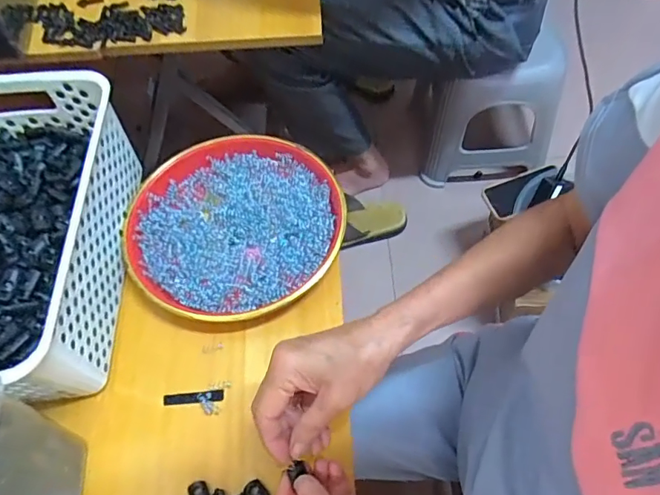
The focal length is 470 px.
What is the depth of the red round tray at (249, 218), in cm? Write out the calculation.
Opposite edges: (124, 226), (345, 226)
Physical size: about 23.0 cm
Size in the image = 345 - 124 = 221 px
Depth = focal length * physical size / size in the image = 470 * 23.0 / 221 = 48.9 cm
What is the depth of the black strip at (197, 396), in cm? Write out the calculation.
Opposite edges: (163, 400), (224, 395)
Physical size: about 5.6 cm
Size in the image = sqrt((224 - 163)^2 + (400 - 395)^2) = 61 px
Depth = focal length * physical size / size in the image = 470 * 5.6 / 61 = 43.1 cm
